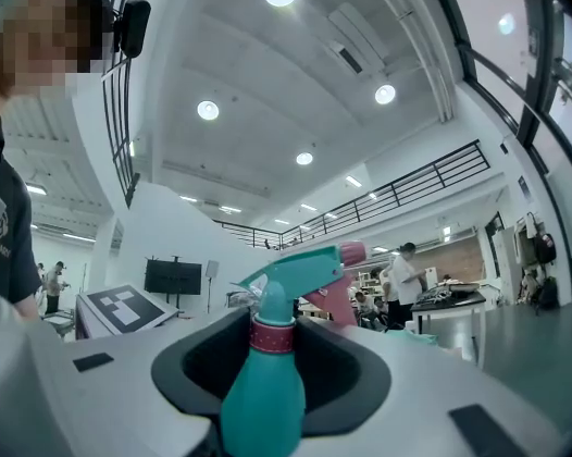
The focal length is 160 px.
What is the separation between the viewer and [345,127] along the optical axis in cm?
375.1

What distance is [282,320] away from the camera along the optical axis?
9.5 cm

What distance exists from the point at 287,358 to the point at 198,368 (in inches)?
2.24

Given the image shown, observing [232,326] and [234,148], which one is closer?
[232,326]

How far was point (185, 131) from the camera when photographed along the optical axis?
3.307 metres

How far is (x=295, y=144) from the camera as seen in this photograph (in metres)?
4.105

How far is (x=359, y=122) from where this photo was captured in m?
3.614

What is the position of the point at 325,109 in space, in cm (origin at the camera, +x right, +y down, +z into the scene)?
(96.0, -279.1, 334.2)

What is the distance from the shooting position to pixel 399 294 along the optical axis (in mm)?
1842

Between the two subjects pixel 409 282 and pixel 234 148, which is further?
pixel 234 148

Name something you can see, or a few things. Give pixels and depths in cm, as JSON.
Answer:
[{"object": "pink collar", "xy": [271, 333], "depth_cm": 9.2}]

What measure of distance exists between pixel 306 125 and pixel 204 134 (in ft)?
8.277

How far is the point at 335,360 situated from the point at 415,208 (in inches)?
161.98

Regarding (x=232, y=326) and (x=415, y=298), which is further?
(x=415, y=298)

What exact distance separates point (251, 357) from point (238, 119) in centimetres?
432.1

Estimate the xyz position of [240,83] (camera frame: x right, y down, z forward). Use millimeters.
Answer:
(-884, -3009, 2667)

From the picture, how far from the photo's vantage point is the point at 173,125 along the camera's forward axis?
3.098m

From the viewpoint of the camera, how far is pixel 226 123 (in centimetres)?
337.4
